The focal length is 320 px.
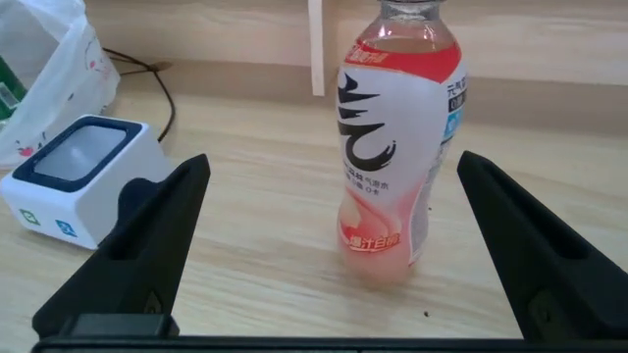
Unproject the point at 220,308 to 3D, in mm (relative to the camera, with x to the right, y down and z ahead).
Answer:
(-70, 102, 245)

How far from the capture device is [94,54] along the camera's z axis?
0.409 metres

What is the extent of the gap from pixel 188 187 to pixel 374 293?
188 millimetres

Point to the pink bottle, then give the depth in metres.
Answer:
(397, 146), 0.153 metres

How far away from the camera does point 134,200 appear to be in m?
0.301

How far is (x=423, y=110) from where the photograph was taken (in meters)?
0.139

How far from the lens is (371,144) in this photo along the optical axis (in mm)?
158

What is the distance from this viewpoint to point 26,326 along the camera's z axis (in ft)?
0.804

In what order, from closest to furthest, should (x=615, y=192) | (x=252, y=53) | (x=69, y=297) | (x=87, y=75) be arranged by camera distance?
(x=69, y=297)
(x=615, y=192)
(x=87, y=75)
(x=252, y=53)

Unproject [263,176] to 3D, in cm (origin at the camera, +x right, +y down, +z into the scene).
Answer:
(-5.2, 0.0, 34.9)

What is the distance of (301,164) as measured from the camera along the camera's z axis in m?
0.358

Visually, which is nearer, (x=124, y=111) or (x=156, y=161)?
(x=156, y=161)

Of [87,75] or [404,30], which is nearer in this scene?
[404,30]

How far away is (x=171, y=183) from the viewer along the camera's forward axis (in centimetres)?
10.0

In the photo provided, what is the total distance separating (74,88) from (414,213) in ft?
1.384

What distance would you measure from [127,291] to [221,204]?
261mm

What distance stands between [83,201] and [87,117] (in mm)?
118

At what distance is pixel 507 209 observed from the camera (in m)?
0.092
